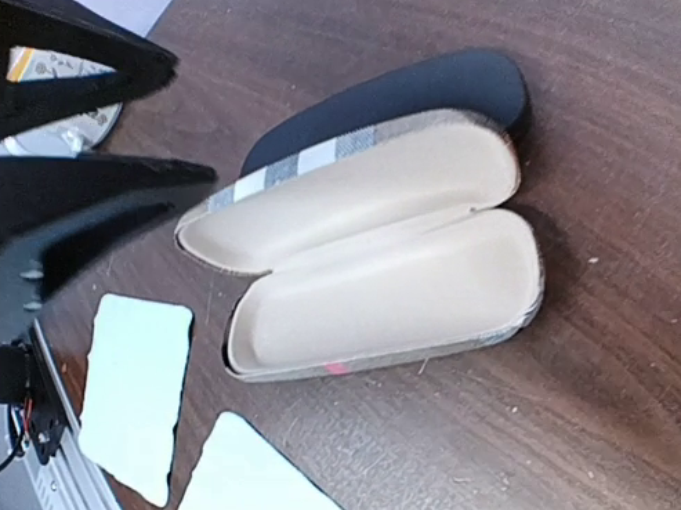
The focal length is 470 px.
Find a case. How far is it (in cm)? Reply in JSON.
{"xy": [387, 260], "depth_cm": 21.9}
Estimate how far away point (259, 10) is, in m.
0.323
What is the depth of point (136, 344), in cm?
31.3
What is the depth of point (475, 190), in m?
0.189
